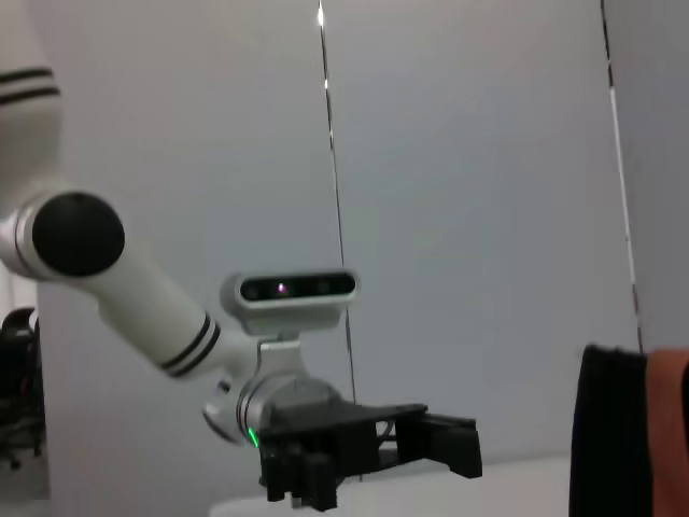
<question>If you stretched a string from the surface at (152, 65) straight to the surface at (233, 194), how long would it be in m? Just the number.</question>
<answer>0.20</answer>
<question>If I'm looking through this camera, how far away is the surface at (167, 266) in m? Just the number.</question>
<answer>0.86</answer>
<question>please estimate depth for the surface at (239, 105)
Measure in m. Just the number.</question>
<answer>0.88</answer>
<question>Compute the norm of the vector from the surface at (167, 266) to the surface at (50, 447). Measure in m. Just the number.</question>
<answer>0.27</answer>
